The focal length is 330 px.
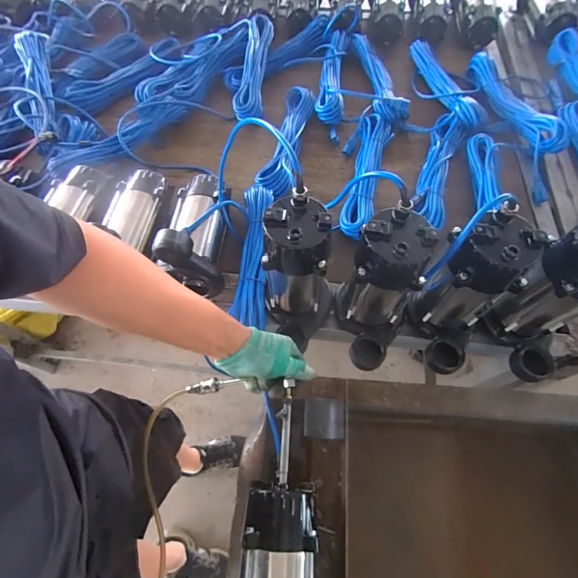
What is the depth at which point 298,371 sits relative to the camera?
47.5 cm

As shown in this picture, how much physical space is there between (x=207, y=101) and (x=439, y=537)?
110.6 cm

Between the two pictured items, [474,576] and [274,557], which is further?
[474,576]

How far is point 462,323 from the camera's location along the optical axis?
1.799 feet

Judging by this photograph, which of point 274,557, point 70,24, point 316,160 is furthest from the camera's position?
point 70,24

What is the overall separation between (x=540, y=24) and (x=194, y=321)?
1.24m

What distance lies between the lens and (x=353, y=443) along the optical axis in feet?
2.57

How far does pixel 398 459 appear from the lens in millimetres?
748

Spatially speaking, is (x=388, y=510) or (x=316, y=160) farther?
(x=316, y=160)

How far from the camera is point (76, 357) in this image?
1.22m

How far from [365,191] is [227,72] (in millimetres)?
546

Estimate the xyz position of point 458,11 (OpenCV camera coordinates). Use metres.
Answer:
(0.518, -0.849, 1.023)

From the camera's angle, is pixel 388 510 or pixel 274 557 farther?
pixel 388 510

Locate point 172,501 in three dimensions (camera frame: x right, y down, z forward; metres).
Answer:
(-0.393, 0.714, 1.126)

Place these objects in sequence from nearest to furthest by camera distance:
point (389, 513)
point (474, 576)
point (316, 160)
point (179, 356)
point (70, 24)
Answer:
point (474, 576) → point (389, 513) → point (316, 160) → point (70, 24) → point (179, 356)

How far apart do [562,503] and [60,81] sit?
1.46 meters

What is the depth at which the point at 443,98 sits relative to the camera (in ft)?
2.61

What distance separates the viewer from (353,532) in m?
0.67

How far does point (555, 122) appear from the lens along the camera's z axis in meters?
0.72

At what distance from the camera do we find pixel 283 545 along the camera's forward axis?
0.38m

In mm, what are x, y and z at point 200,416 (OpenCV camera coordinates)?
(-335, 484, 1271)

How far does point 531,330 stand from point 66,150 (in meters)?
0.97

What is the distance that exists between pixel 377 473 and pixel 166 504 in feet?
2.55
